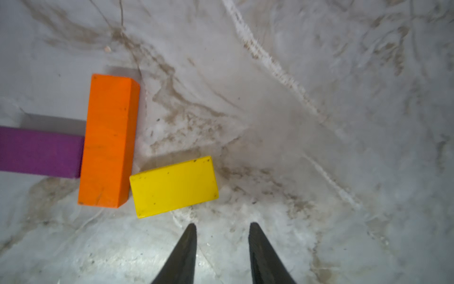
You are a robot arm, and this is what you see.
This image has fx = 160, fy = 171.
- In image terms, is the purple block at x=39, y=152 left of the end effector? Answer yes or no.
- Yes
- In this picture, how far from the camera is the yellow block at x=174, y=186 (inches)? Roughly is fine.
- 5 in
- Does the end effector need a leftward or rightward shift to align with the upright orange block at x=108, y=140?
- Left
- Tell me whether the yellow block at x=174, y=186 sits left of the fingers. Answer yes or no.
- Yes
